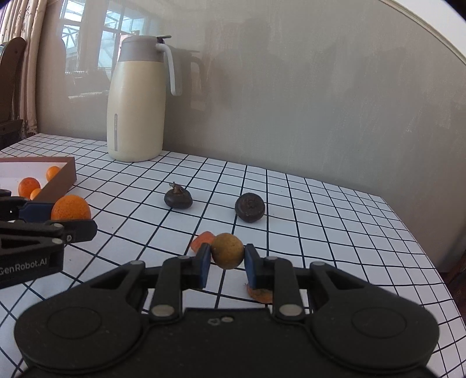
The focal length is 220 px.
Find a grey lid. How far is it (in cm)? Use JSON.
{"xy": [136, 47], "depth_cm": 32.5}
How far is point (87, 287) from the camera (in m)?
0.060
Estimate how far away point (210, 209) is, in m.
0.327
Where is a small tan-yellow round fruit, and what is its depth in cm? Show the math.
Pixel: (227, 248)
Endpoints: (227, 233), (227, 269)
Size in the image = 269 - 233 = 36 px
Real size ~ 2.4 cm
Distance = focal length * real size / size in the image = 220 * 2.4 / 36 = 14.7 cm
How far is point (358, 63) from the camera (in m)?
0.375
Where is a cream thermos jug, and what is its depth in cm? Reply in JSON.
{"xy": [136, 95], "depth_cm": 36.9}
